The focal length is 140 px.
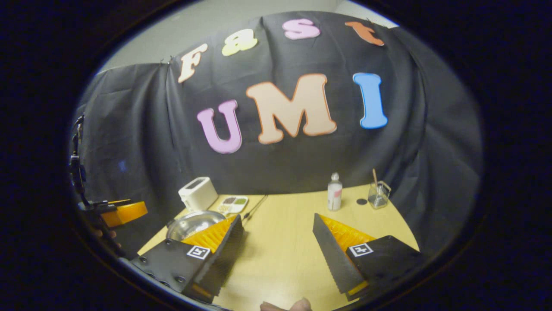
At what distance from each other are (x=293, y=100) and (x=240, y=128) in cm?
30.1

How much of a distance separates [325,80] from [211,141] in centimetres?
68.2

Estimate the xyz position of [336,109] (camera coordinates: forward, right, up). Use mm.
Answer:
(538, 265, 246)

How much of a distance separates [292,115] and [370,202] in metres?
0.582

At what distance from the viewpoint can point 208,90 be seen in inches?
23.91

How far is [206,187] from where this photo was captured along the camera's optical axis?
28.54 inches

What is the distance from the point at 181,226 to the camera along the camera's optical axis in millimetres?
452

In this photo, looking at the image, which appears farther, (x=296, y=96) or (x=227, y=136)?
(x=227, y=136)

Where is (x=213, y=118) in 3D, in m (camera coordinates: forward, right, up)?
(0.664, -0.339, 0.247)

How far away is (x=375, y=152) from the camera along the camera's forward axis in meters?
0.569

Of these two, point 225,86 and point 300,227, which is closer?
point 300,227

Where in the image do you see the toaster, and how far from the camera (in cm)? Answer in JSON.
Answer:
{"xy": [198, 193], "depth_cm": 63.7}

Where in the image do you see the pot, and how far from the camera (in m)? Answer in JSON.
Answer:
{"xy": [189, 223], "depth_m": 0.484}

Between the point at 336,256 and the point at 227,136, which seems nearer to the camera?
the point at 336,256

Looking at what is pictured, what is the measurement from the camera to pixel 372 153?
1.890ft

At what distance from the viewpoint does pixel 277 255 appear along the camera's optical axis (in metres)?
0.372

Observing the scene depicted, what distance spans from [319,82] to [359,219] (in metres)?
0.684

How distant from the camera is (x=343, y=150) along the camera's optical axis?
606mm

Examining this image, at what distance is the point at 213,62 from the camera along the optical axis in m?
0.534
